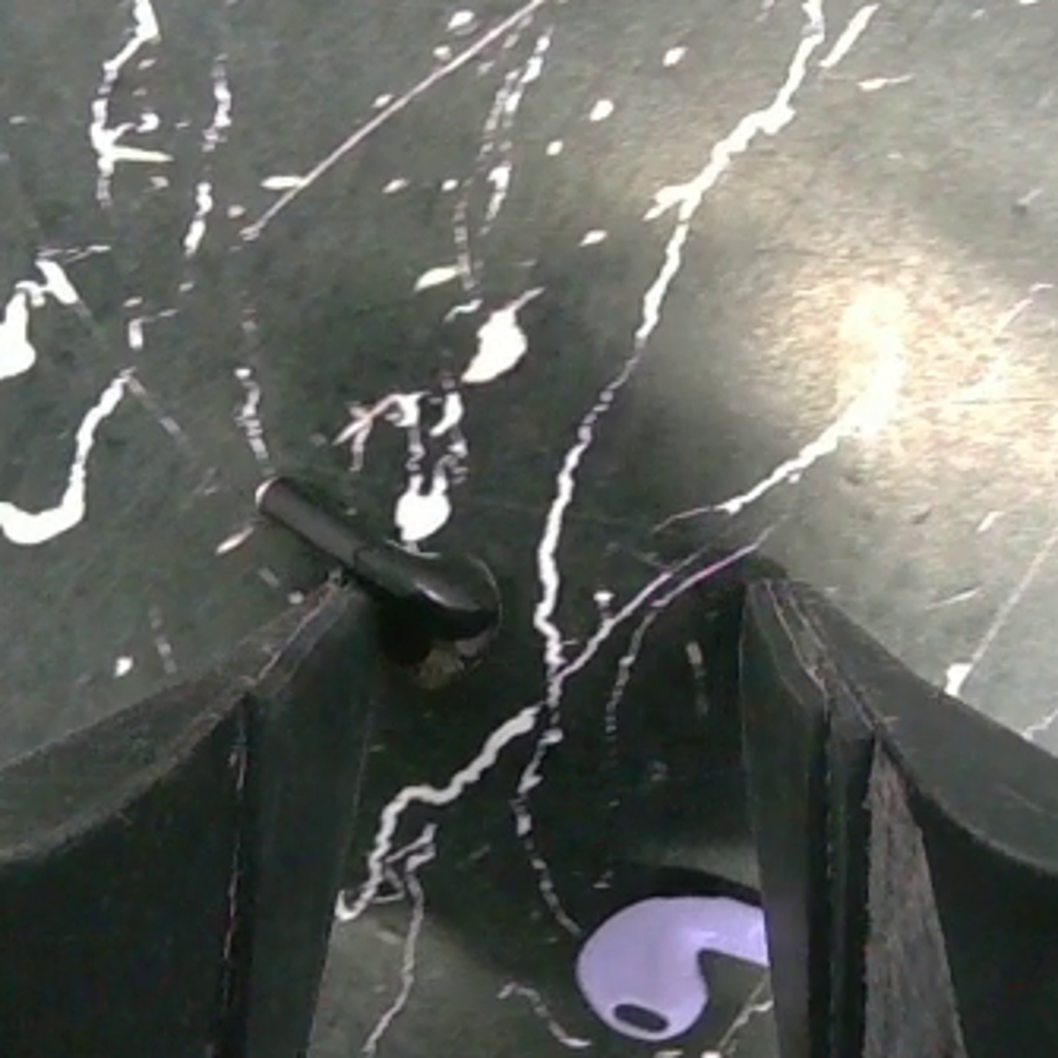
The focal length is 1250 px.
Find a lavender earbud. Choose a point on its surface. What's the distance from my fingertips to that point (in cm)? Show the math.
Where the fingertips would meet: pixel (556, 603), depth ≈ 14.9 cm
Lavender earbud: pixel (639, 974), depth ≈ 14.9 cm
Ahead = object depth - fingertip depth = 14.9 - 14.9 = 0.0 cm
Right of the fingertips ≈ 1.0 cm
Down from the fingertips ≈ 4.5 cm
Straight-line distance = sqrt(ahead^2 + right^2 + down^2) = sqrt(0.0^2 + 1.0^2 + 4.5^2) = 4.6 cm
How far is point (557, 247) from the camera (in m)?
0.15
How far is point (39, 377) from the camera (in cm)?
15.2
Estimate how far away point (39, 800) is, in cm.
8.0
